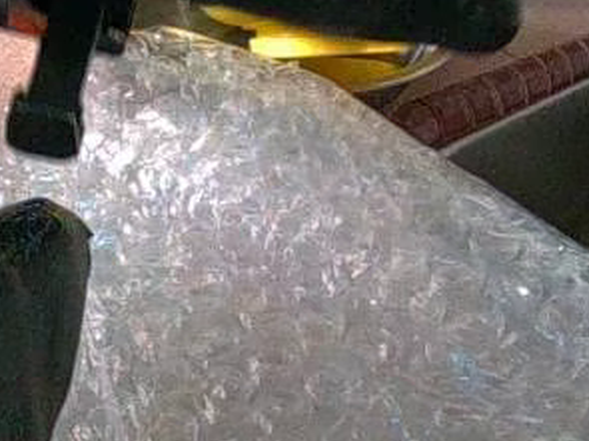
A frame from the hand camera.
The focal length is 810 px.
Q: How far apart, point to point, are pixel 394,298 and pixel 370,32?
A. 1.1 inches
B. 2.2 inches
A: B. 2.2 inches
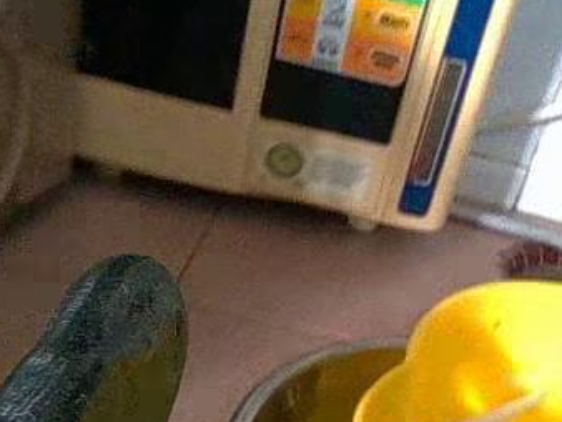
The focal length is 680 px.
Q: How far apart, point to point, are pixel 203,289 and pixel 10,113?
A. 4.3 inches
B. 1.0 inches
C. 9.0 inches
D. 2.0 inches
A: A. 4.3 inches
